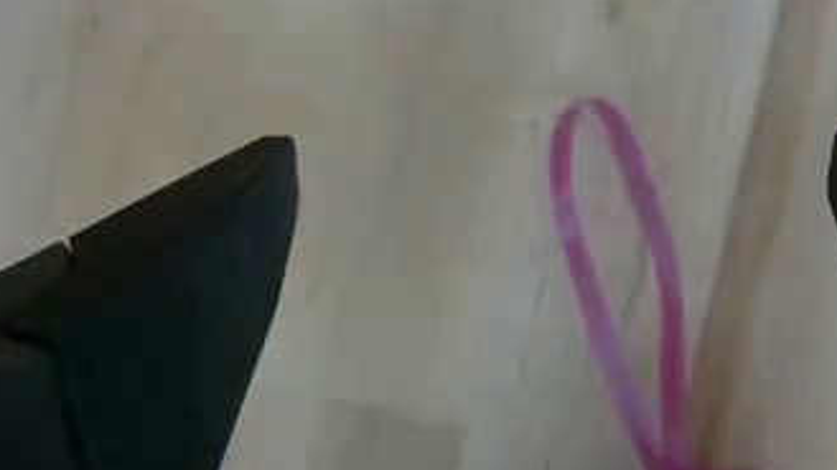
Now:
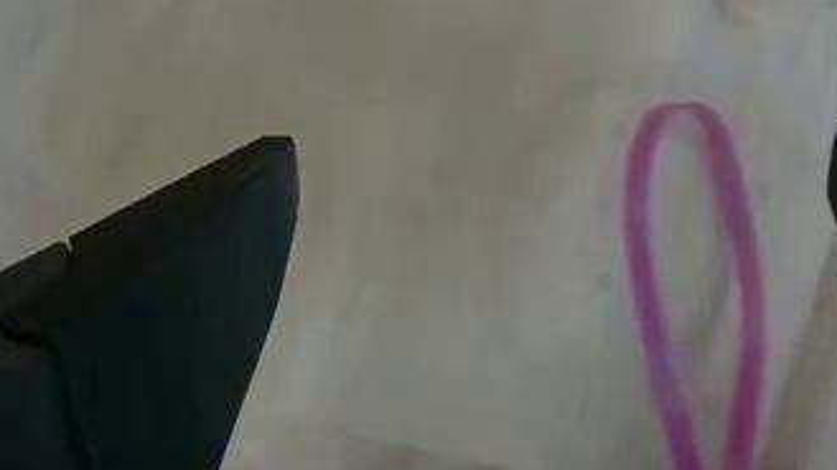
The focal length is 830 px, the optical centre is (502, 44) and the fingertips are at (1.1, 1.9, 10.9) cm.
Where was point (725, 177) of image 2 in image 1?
[630, 159]
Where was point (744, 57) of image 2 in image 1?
[634, 54]
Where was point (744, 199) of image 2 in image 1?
[648, 177]
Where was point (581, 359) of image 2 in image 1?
[516, 321]
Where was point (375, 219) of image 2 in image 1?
[336, 213]
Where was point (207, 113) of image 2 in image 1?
[188, 132]
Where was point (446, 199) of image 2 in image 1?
[393, 194]
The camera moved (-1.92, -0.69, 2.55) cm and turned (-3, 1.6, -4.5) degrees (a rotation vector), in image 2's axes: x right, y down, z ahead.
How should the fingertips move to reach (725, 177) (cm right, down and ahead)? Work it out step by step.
Same point in image 1: (630, 159)
Lens distortion: small
With the camera's turn undone = (630, 159) rotated by (3, -1.6, 4.5) degrees = (598, 123)
Parallax in x = 598 − 725 = -127 px
Pixels from centre = 598 − 502 = 96 px
Depth = (focal length × move right − pixels from centre × move ahead) / parallax = (830 × (-1.92) − 96 × 2.55) / (-127) = (-1593.6 − 244.8) / (-127) = -1838.4 / (-127) = 14.5 cm
Right of the camera = (x − centre x) × depth / focal length = (725 − 502) × 14.5 / 830 = 3.9 cm
Down from the camera = (y − centre y) × depth / focal length = (177 − 44) × 14.5 / 830 = 2.3 cm
Offset = (right, down, depth) − fingertips = (3.9, 2.3, 14.5) − (1.1, 1.9, 10.9) = (2.8, 0.4, 3.6) cm
Between the fingers? no
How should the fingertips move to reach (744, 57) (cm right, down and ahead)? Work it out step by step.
Same point in image 1: (634, 54)
Lens distortion: small
With the camera's turn undone = (634, 54) rotated by (3, -1.6, 4.5) degrees = (611, 20)
Parallax in x = 611 − 744 = -133 px
Pixels from centre = 611 − 502 = 109 px
Depth = (focal length × move right − pixels from centre × move ahead) / parallax = (830 × (-1.92) − 109 × 2.55) / (-133) = (-1593.6 − 277.95) / (-133) = -1871.55 / (-133) = 14.1 cm
Right of the camera = (x − centre x) × depth / focal length = (744 − 502) × 14.1 / 830 = 4.1 cm
Down from the camera = (y − centre y) × depth / focal length = (57 − 44) × 14.1 / 830 = 0.2 cm
Offset = (right, down, depth) − fingertips = (4.1, 0.2, 14.1) − (1.1, 1.9, 10.9) = (3.0, -1.7, 3.2) cm
Between the fingers? no
